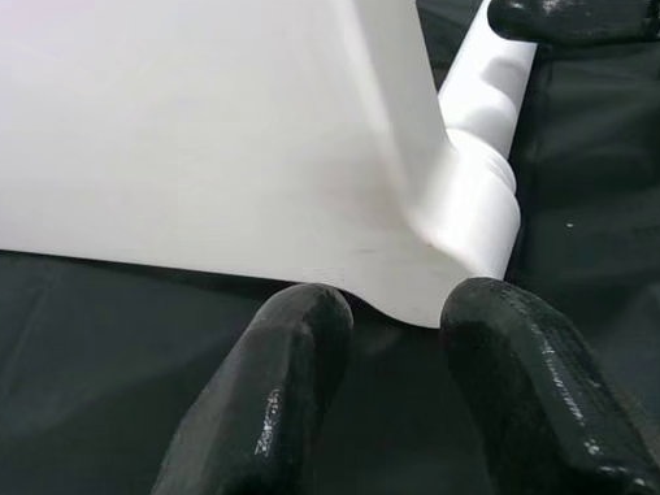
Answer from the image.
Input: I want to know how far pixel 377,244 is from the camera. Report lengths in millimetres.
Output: about 150 millimetres
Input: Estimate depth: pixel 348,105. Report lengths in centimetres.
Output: about 11.6 centimetres
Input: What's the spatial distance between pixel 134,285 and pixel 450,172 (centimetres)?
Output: about 13.8 centimetres
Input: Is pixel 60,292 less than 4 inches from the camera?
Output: no
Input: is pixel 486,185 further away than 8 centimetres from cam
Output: yes
